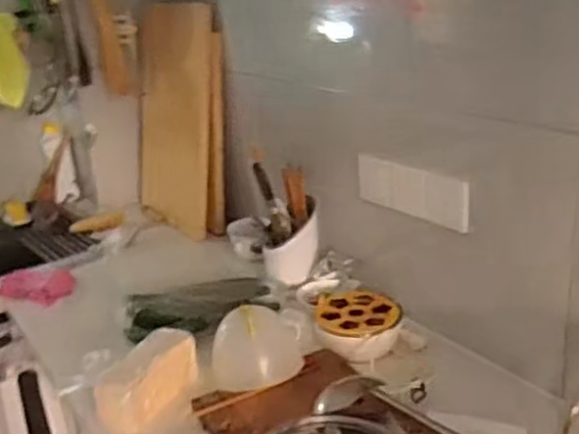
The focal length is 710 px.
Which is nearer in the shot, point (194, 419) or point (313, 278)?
point (194, 419)

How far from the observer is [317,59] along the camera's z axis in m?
2.36

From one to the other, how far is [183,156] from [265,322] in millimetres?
941

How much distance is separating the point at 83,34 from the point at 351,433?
4.161 feet

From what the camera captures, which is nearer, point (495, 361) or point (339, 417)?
point (339, 417)

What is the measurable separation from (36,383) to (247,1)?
132.2 cm

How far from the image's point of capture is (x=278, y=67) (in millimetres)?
2310

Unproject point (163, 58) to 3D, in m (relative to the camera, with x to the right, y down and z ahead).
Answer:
(-0.338, -0.424, 1.878)

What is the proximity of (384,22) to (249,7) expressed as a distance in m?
0.48

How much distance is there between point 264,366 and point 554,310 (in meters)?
0.44

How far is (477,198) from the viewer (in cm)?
114.1

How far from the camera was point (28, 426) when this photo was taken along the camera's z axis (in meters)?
1.42

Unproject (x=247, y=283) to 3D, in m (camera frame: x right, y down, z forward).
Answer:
(-0.082, 0.128, 1.361)

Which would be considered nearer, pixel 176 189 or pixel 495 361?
pixel 495 361

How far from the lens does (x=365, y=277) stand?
4.698 feet

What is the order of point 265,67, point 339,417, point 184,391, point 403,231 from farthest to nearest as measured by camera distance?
point 265,67 > point 403,231 > point 184,391 > point 339,417

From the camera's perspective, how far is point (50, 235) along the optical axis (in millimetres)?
1853

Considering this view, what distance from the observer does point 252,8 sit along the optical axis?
86.47 inches

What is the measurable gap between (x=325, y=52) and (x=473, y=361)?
1405 mm

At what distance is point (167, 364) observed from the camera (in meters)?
1.10

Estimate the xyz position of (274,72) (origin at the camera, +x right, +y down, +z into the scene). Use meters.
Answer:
(-0.049, -0.470, 2.307)

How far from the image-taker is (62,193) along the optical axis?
2052mm

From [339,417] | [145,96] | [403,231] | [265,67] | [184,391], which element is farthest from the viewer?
[265,67]
